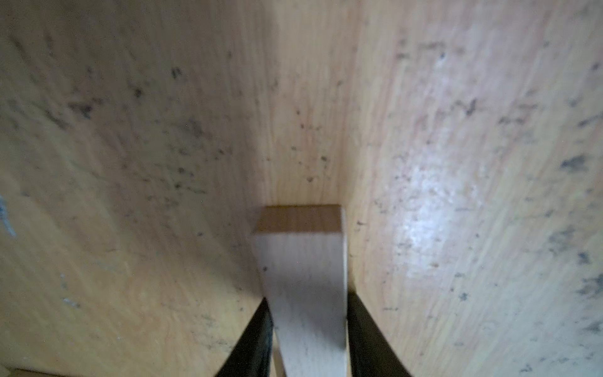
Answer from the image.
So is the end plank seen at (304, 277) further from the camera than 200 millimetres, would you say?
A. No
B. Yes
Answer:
A
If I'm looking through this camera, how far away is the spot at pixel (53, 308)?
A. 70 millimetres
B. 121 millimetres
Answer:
B
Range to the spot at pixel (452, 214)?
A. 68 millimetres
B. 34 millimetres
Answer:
A
